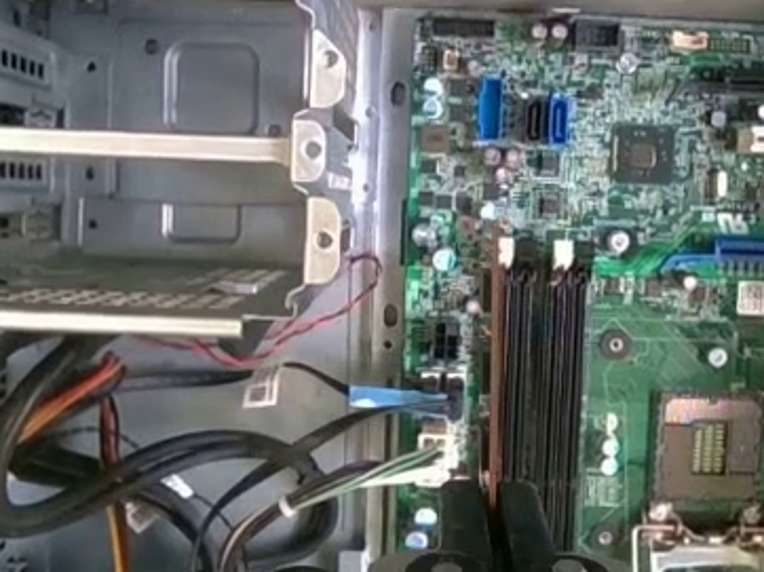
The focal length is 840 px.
Does the width of the square processor socket at (x=708, y=437) exceed 8 centimetres? (Y/N)
Answer:
N
The motherboard at (x=716, y=254) is how far from the camera? In centimetres, please. Answer in a sentence.
Answer:
The camera is separated from the motherboard at (x=716, y=254) by 31.1 centimetres.
Any idea how far the square processor socket at (x=708, y=437) is from the motherboard at (x=716, y=254)? In centimetres, please. Answer in a sentence.
Answer:
The 3D distance between the square processor socket at (x=708, y=437) and the motherboard at (x=716, y=254) comes to 7.0 centimetres.
